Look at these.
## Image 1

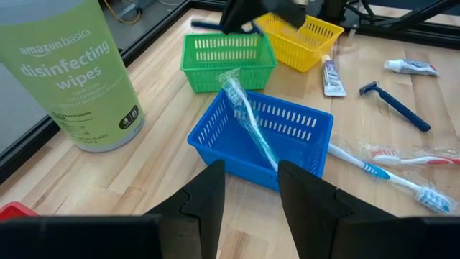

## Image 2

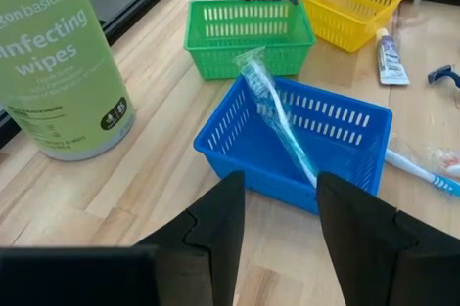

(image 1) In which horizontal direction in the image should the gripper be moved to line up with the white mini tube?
Right.

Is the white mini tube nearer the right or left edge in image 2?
Right.

